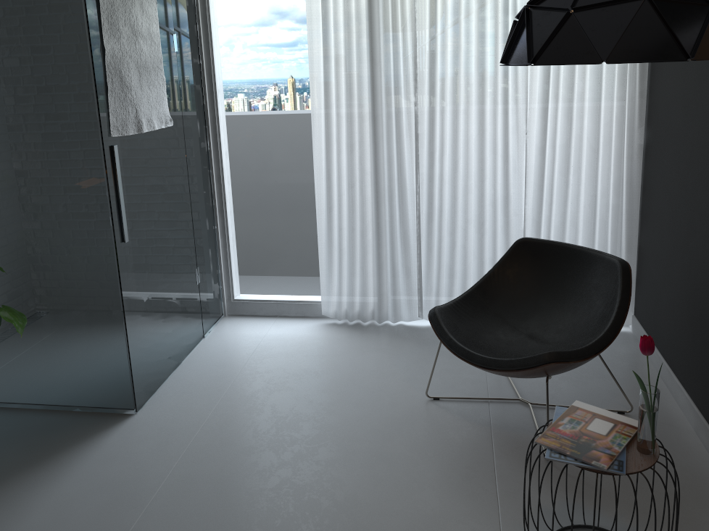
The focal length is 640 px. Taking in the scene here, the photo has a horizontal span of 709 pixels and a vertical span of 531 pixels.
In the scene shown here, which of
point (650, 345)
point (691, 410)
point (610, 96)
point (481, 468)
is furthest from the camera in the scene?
point (610, 96)

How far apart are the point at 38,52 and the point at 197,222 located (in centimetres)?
136

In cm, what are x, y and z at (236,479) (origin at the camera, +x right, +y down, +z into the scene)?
(-47, 84, 262)

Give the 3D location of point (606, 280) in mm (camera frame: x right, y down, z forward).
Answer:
(1138, 67, 2908)

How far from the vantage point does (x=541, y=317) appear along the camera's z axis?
3.10m

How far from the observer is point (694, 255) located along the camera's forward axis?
2.76 m

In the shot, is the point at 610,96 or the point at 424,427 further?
the point at 610,96

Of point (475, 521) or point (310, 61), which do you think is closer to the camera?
point (475, 521)

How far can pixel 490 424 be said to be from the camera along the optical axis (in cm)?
291

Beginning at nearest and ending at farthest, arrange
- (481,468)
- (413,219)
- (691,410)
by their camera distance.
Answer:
(481,468) < (691,410) < (413,219)

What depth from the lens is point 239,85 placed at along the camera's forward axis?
3.80 meters

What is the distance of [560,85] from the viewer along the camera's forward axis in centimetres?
343

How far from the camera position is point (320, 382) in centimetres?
334

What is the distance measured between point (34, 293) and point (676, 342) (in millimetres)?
2996

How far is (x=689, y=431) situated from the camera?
2803 mm

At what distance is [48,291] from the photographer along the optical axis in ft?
9.80

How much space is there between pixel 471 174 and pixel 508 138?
30 cm

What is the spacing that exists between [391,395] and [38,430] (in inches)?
64.6

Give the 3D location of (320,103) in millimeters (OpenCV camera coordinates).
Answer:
(-197, -946, 3668)

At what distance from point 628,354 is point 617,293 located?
0.85 metres

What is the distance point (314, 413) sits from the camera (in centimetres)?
306

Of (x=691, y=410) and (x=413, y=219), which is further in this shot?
(x=413, y=219)

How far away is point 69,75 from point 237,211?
1561mm
